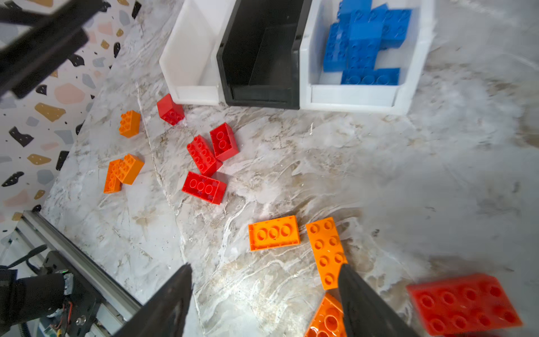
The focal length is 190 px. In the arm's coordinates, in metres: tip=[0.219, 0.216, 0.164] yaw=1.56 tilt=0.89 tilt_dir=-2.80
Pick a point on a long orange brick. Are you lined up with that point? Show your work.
Long orange brick: pixel (325, 252)
Going straight down, the gripper lands at: (313, 254)
Error right in the picture ≈ 0.016 m
Error up in the picture ≈ 0.004 m
Picture right, in the arm's axes = (cos(yaw), sin(yaw)) = (cos(1.56), sin(1.56)) = (0.011, 1.000)
Picture up, in the arm's axes = (-sin(yaw), cos(yaw)) = (-1.000, 0.011)
Move = error right * picture right + error up * picture up = 0.016 * (0.011, 1.000) + 0.004 * (-1.000, 0.011) = (-0.004, 0.016) m
New position = tip + move = (0.219, 0.216) + (-0.004, 0.016) = (0.215, 0.232) m
Length of the move = sqrt((-0.004)^2 + 0.016^2) = 0.016 m
Lined up (within 0.02 m)? 0.016 < 0.02, so yes
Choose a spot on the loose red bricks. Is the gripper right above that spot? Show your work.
Loose red bricks: pixel (204, 187)
Going straight down, the gripper lands at: (313, 254)
Error right in the picture ≈ -0.149 m
Error up in the picture ≈ 0.086 m
Picture right, in the arm's axes = (cos(yaw), sin(yaw)) = (cos(1.56), sin(1.56)) = (0.011, 1.000)
Picture up, in the arm's axes = (-sin(yaw), cos(yaw)) = (-1.000, 0.011)
Move = error right * picture right + error up * picture up = -0.149 * (0.011, 1.000) + 0.086 * (-1.000, 0.011) = (-0.088, -0.148) m
New position = tip + move = (0.219, 0.216) + (-0.088, -0.148) = (0.131, 0.068) m
Length of the move = sqrt((-0.088)^2 + (-0.148)^2) = 0.172 m
Lined up (within 0.02 m)? 0.172 >= 0.02, so no
